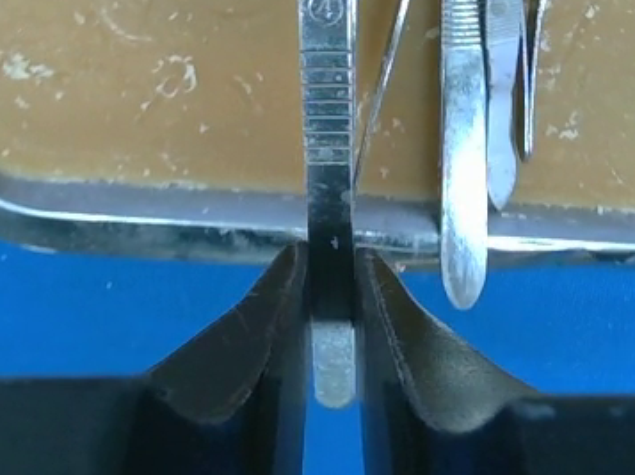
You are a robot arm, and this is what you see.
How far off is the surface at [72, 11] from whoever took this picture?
5.9 in, roughly.

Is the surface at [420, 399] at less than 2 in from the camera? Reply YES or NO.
NO

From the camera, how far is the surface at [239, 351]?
Looks like 3.5 in.

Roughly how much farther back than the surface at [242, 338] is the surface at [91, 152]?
Roughly 3.0 in farther from the camera.

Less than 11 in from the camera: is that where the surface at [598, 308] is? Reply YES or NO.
YES

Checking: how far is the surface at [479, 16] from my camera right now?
Its depth is about 5.6 in.

